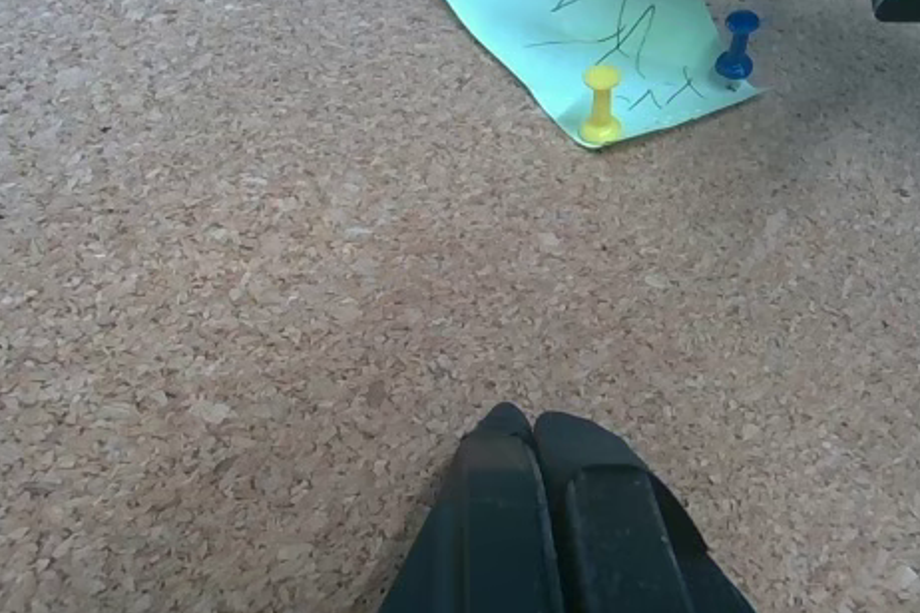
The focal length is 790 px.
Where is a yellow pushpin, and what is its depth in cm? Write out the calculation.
Pixel: (600, 130)
Edge pixels: (600, 64), (600, 144)
Span in the image = 144 - 64 = 80 px
Actual span ≈ 1.5 cm
Depth = focal length × actual span / span in the image = 790 × 1.5 / 80 = 14.8 cm
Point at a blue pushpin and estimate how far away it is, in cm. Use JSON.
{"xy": [733, 64], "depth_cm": 16.2}
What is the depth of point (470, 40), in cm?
16.2
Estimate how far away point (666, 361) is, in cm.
12.1
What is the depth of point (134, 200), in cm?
12.1
